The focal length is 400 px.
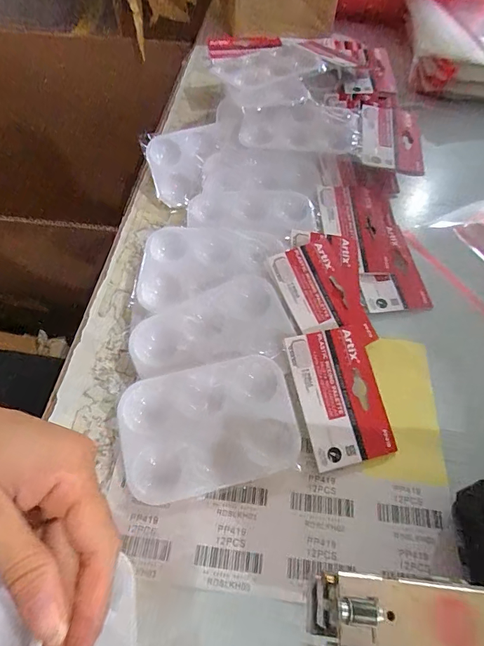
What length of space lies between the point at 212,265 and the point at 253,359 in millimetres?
94

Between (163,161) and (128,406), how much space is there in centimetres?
28.4

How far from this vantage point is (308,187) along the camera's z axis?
402 millimetres

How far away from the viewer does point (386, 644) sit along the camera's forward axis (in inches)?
5.73

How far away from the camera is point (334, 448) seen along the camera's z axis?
0.29 meters

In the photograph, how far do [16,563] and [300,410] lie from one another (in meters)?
0.19

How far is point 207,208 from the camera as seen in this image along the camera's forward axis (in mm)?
392

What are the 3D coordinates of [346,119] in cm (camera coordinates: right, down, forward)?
(11.6, -22.5, 43.7)

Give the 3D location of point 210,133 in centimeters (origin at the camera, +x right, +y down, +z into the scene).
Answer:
(-3.5, -21.5, 45.0)

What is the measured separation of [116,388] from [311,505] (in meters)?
0.17

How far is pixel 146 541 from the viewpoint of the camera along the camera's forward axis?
26.1 cm

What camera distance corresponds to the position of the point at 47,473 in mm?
165

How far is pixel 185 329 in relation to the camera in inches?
12.41

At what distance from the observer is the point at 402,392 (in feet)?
1.04

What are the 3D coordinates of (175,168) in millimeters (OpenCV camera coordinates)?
(-73, -170, 436)

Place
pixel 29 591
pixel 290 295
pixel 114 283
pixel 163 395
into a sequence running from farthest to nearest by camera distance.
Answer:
pixel 114 283 > pixel 290 295 > pixel 163 395 > pixel 29 591

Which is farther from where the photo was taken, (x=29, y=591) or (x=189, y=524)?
(x=189, y=524)

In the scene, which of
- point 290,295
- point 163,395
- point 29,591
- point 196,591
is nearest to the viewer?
point 29,591

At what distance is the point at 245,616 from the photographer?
241mm

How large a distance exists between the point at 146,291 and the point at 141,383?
0.08 m

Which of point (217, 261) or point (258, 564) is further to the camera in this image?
point (217, 261)

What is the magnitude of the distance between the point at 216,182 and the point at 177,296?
0.15 m

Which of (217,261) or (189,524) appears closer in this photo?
(189,524)
